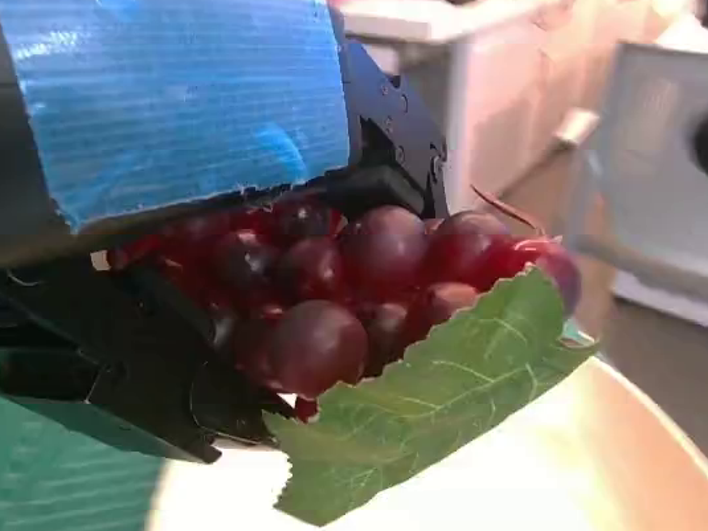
[INFO] distance from camera to the spot at pixel x=613, y=178: 97.4 centimetres.
[INFO] closer to camera (the spot at pixel x=129, y=482 vs the spot at pixel x=698, y=495): The spot at pixel x=698, y=495.
[INFO] the spot at pixel x=129, y=526 distance to camera: 26.0 centimetres.
[INFO] estimated depth of the spot at pixel x=53, y=476: 28.4 centimetres.
[INFO] camera-to-spot at pixel x=424, y=494 distance: 26.9 centimetres.
[INFO] depth of the spot at pixel x=105, y=480: 28.3 centimetres.
